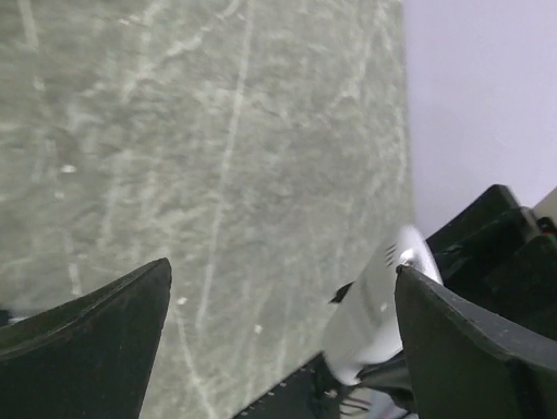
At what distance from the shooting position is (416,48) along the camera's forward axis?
74.2cm

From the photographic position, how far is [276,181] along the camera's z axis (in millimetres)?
466

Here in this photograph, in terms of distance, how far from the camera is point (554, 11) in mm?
609

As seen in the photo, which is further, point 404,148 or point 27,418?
point 404,148

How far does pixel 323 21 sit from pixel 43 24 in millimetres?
342

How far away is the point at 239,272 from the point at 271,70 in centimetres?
21.6

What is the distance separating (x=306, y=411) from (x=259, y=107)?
0.358m

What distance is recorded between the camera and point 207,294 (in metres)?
0.393

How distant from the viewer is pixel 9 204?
27.1cm

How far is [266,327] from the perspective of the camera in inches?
17.90

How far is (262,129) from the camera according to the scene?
0.449m

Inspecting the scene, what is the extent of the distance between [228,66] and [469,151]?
1.579ft

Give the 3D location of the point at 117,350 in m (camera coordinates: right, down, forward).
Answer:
(-0.040, 0.035, 0.106)

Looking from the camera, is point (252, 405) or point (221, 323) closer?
point (221, 323)

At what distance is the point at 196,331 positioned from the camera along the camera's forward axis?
383 millimetres

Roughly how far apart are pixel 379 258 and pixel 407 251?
0.017 m

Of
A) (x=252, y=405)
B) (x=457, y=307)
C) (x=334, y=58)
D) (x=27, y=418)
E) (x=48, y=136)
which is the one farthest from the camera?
(x=334, y=58)

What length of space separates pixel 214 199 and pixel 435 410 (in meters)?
0.319

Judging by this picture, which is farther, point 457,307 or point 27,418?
point 457,307

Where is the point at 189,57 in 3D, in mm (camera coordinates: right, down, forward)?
(-77, -132, 377)

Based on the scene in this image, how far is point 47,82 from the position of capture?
0.288 metres

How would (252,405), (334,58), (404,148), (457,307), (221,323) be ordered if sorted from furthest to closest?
1. (404,148)
2. (334,58)
3. (252,405)
4. (221,323)
5. (457,307)

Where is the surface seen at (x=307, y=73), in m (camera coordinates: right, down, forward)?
(0.035, -0.161, 0.509)
